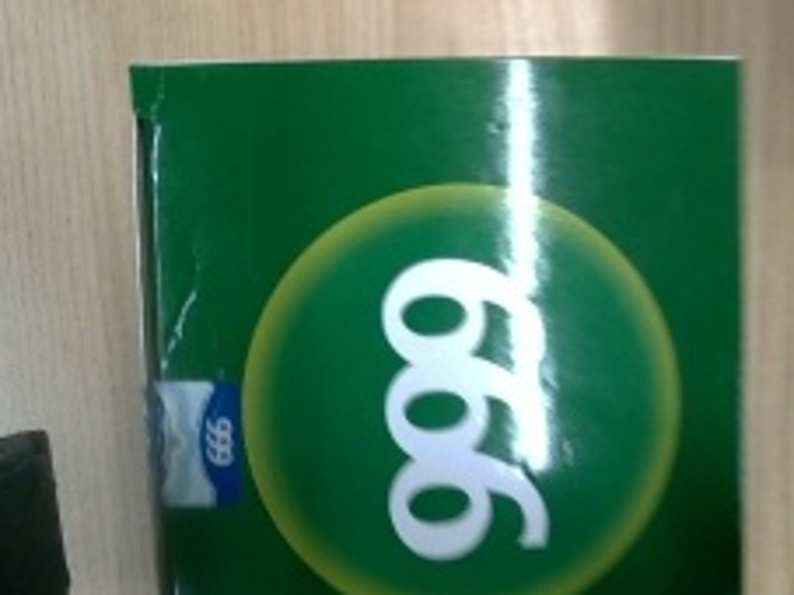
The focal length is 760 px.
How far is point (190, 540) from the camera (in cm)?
9.3
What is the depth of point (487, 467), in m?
0.093
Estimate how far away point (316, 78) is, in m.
0.089
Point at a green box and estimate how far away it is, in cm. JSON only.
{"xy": [442, 229], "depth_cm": 9.1}
